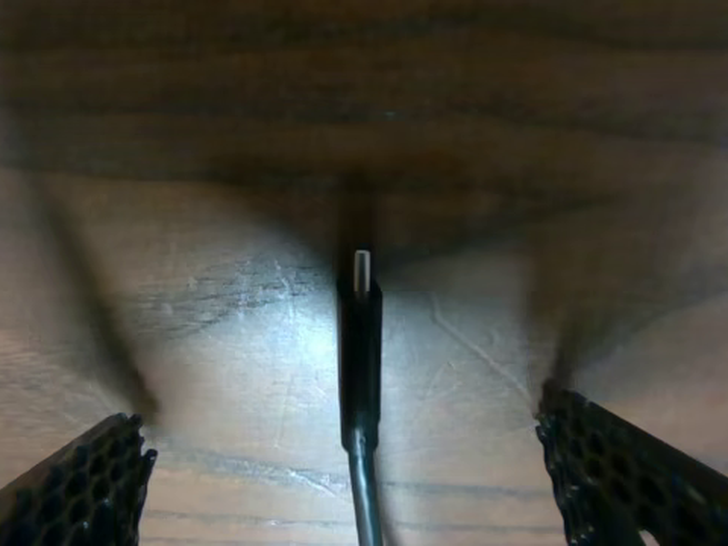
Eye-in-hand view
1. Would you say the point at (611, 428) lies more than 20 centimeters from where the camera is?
no
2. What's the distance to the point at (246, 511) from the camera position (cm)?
Approximately 11.5 centimeters.
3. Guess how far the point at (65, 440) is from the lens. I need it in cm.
I'd estimate 10.0 centimeters.
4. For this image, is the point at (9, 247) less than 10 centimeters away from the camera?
yes
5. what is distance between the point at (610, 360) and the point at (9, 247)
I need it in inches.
Roughly 4.2 inches in a straight line.
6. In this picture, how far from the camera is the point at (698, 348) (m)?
Its depth is about 0.094 meters.
